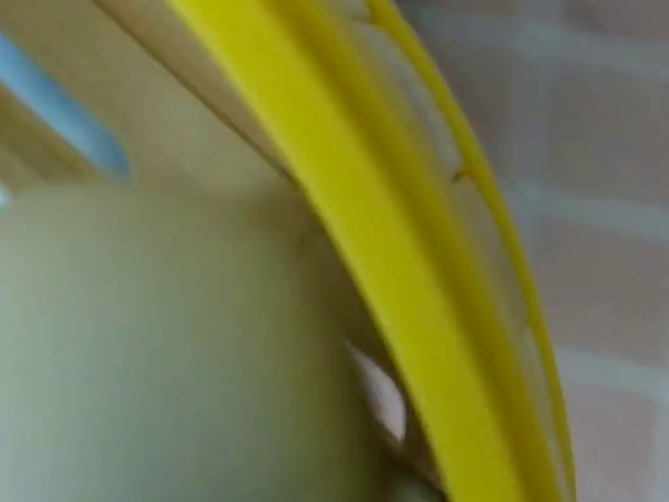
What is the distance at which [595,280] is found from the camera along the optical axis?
301 mm

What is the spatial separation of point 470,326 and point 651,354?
9.05 inches

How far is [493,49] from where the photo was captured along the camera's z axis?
0.308m

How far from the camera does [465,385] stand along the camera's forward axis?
8.0cm

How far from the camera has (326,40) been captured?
0.079 metres

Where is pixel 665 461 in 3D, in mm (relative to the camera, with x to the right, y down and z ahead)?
(87, 56, 297)

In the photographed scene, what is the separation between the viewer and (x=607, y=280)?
30.0cm

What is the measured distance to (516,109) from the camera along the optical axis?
0.306 metres

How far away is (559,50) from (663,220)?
5.3cm

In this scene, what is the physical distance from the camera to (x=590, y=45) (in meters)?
0.300

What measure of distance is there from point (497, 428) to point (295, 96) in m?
0.027

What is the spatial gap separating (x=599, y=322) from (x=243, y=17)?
239 mm

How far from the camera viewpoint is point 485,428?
81 millimetres

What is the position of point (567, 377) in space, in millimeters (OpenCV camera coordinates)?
(62, 34, 304)

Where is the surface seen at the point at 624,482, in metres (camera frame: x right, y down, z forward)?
(0.077, 0.062, 0.300)

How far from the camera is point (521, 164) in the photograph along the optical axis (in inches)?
12.06
